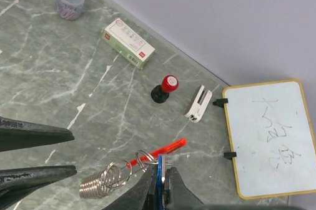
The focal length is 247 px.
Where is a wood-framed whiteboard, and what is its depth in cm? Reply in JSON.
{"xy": [272, 139], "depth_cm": 62.3}
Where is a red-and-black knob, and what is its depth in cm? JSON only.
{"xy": [164, 88], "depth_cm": 54.3}
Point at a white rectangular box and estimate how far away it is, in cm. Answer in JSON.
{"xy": [129, 42], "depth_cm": 55.6}
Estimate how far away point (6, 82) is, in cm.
44.8
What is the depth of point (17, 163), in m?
0.42
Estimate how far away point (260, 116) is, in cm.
63.9
